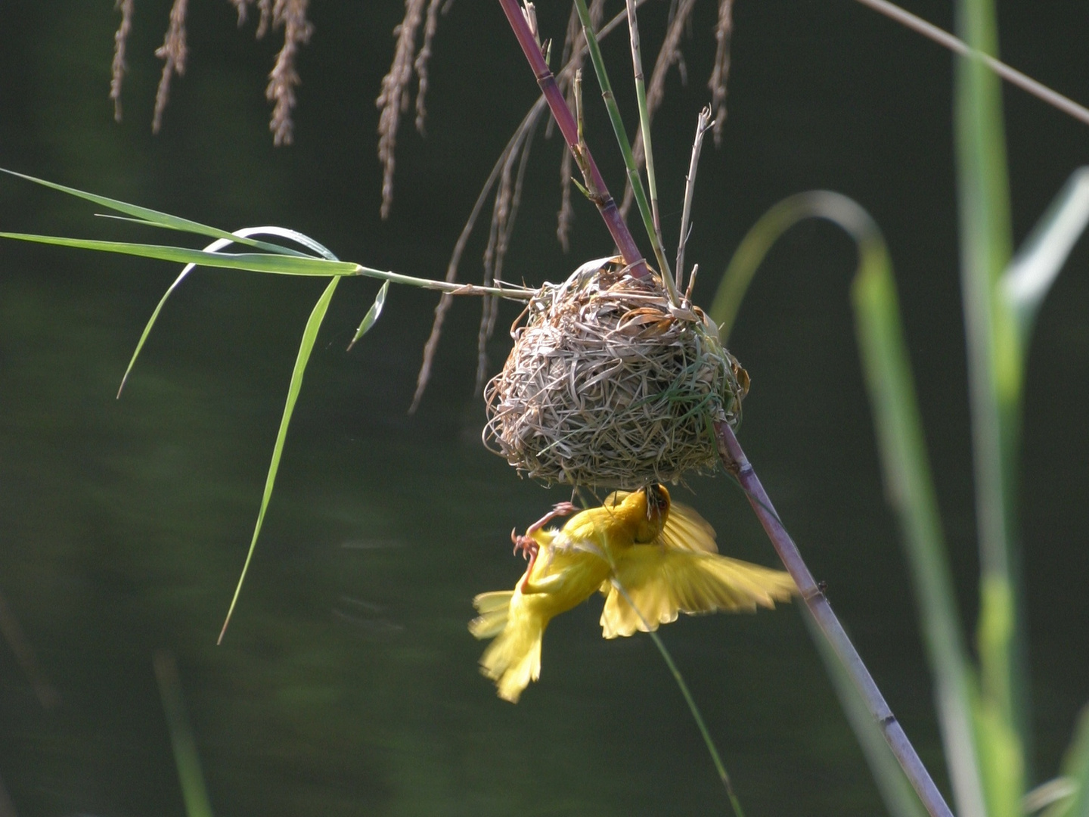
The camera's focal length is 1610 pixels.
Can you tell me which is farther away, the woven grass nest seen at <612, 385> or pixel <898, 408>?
The woven grass nest seen at <612, 385> lies farther out.
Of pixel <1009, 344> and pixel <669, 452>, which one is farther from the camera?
Pixel <669, 452> lies farther out.
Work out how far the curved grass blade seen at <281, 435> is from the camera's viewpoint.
The depth is 0.702 m.
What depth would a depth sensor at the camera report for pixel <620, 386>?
It's about 0.805 m away.
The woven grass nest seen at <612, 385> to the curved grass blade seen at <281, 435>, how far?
Estimated: 0.182 m.
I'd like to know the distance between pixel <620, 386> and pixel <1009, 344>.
0.335 m
